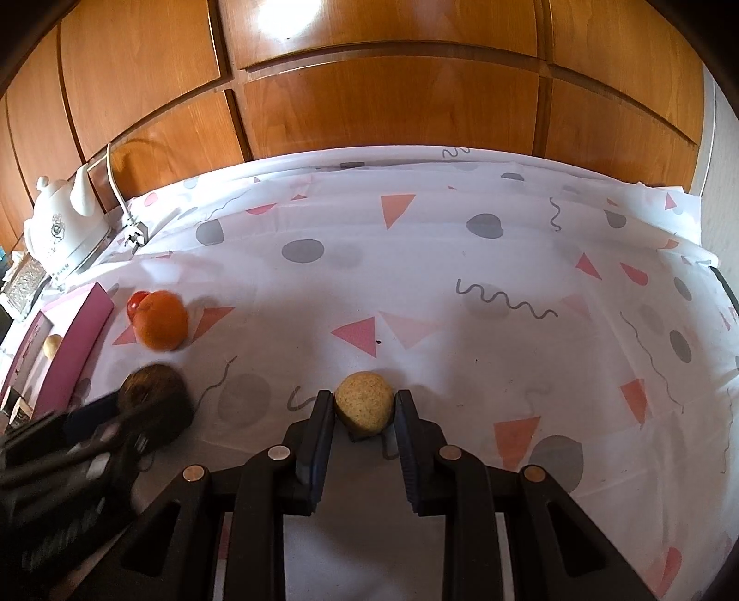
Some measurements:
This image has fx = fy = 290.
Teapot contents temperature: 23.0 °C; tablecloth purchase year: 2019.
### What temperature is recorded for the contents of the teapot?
The recorded temperature of the teapot's contents is 23.0 °C.

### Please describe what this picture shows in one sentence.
A black two-jawed gripper holds a small tan round object above a white cloth with pink, orange and grey shapes, with an orange round object, a pink box and a white teapot to the left and wooden panels behind.

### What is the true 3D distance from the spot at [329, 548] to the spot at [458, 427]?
Around 75 mm.

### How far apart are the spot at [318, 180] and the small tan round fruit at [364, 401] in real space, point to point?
Around 263 mm.

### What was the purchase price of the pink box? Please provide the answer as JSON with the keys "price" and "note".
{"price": null, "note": "The price of the pink box cannot be determined from the photo."}

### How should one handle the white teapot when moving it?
It should be lifted by its handle and kept level, with care taken not to dislodge the lid.

